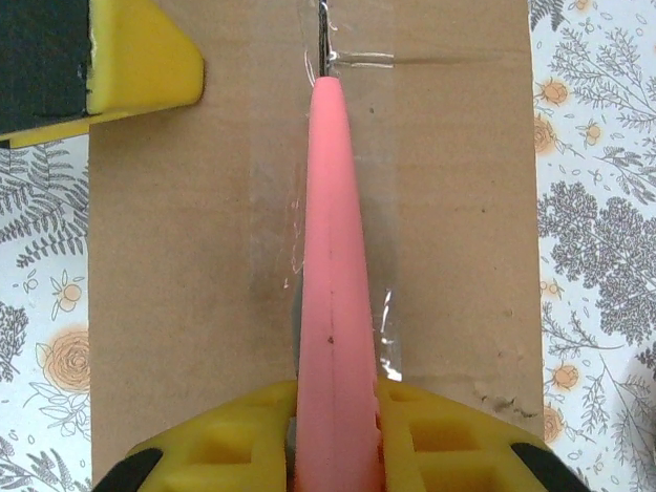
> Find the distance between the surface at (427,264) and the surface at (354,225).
About 1.9 in.
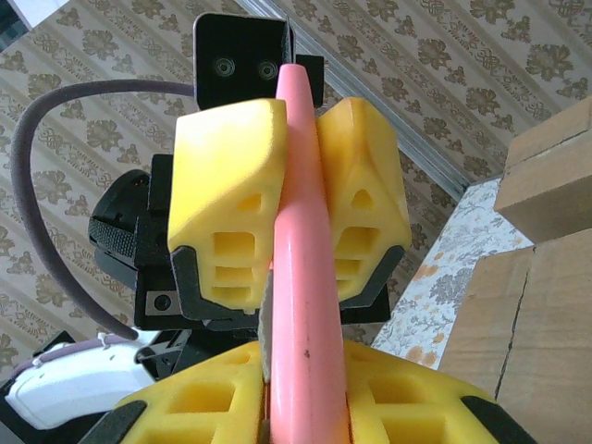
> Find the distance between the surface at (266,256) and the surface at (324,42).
About 34.8 in.
